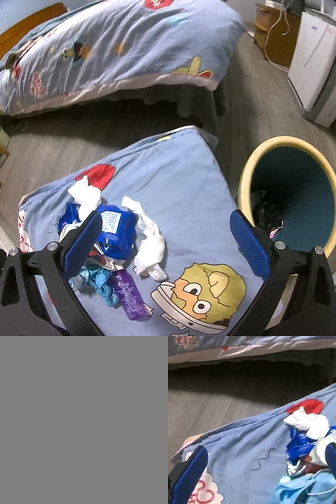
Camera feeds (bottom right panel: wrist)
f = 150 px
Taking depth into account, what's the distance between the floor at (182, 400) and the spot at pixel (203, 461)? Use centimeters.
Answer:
Roughly 79.3cm.
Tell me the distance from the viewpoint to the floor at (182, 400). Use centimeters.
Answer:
Roughly 79.5cm.
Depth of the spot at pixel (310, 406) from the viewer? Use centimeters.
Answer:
Roughly 31.9cm.
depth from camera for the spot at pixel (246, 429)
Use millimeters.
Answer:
Roughly 311mm.
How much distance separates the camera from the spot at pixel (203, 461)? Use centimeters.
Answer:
Roughly 10.6cm.
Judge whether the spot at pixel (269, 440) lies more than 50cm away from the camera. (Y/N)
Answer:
N.
